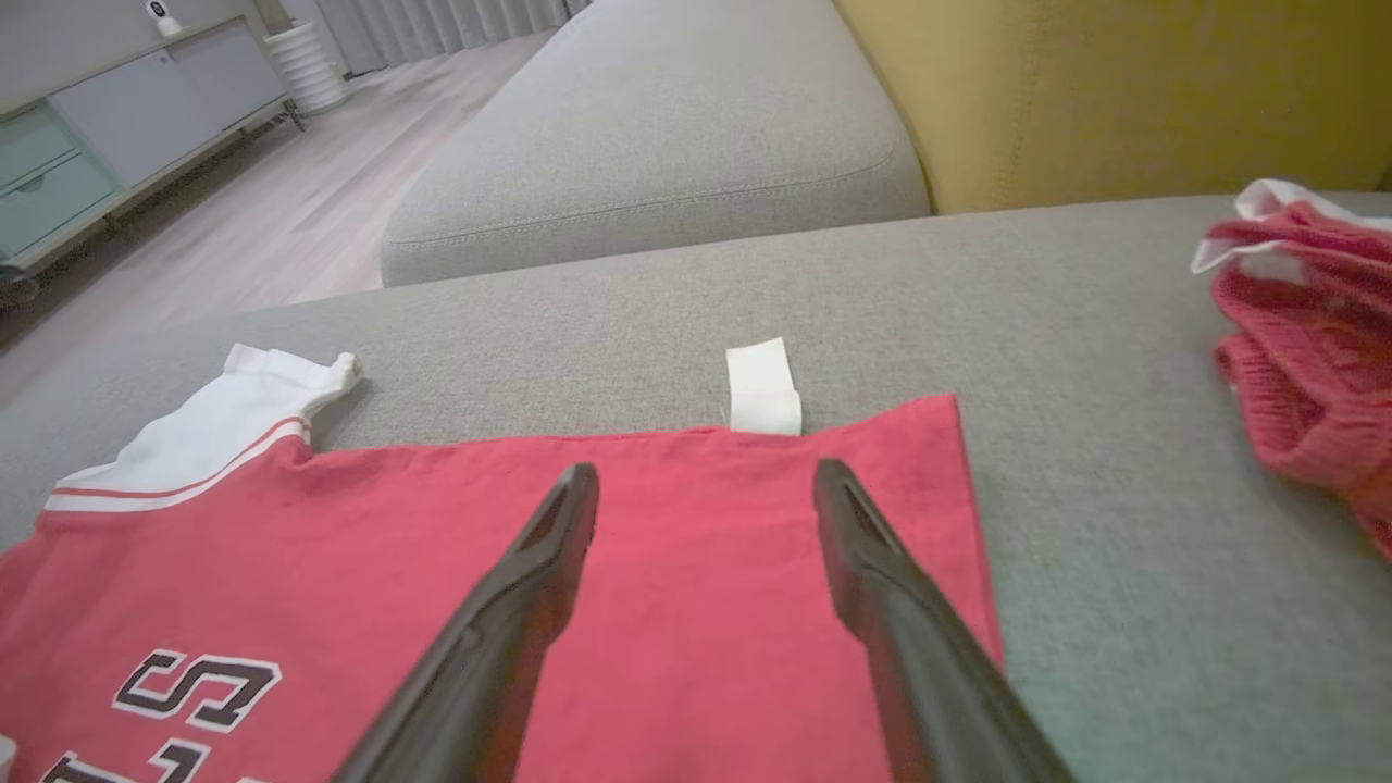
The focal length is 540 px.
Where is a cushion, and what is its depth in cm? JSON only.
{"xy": [693, 123], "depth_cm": 52.3}
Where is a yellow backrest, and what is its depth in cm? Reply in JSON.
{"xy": [1074, 99], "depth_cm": 35.0}
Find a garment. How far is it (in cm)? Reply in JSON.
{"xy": [230, 596], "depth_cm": 19.9}
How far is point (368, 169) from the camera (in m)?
1.89
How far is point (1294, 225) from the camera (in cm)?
16.5
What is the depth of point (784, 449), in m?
0.19
